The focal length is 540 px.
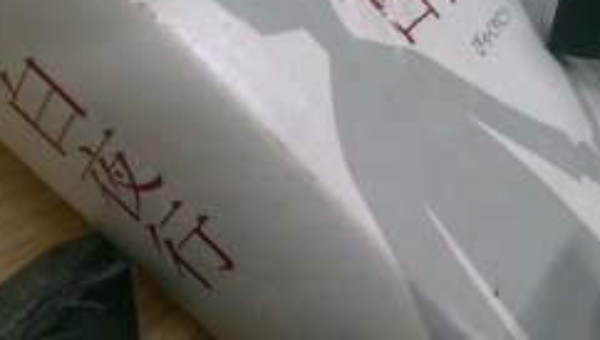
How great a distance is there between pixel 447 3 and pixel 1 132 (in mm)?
77

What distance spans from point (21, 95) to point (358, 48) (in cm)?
4.5

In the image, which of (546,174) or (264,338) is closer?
(264,338)

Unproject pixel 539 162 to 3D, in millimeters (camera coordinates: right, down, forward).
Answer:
(43, -1, 94)

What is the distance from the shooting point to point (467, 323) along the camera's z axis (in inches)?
2.64

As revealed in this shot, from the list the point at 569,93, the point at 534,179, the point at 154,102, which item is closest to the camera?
the point at 154,102

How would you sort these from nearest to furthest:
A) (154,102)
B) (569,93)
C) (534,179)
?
(154,102)
(534,179)
(569,93)

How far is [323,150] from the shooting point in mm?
67

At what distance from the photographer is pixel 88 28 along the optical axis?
0.064 meters

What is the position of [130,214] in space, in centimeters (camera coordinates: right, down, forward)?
(-2.2, 0.6, 7.1)

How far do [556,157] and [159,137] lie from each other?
0.237 feet

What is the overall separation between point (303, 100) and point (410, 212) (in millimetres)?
20

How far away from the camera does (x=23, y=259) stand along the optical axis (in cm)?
9.6

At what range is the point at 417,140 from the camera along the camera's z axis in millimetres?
78

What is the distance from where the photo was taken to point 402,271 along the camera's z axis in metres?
0.066

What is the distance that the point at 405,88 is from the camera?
3.25 inches

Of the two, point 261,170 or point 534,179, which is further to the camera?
point 534,179

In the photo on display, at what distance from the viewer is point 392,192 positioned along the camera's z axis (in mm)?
71

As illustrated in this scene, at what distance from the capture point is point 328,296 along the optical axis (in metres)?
0.067

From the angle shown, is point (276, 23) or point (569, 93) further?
point (569, 93)

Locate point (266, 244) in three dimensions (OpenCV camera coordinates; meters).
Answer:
(-0.004, 0.009, 0.066)
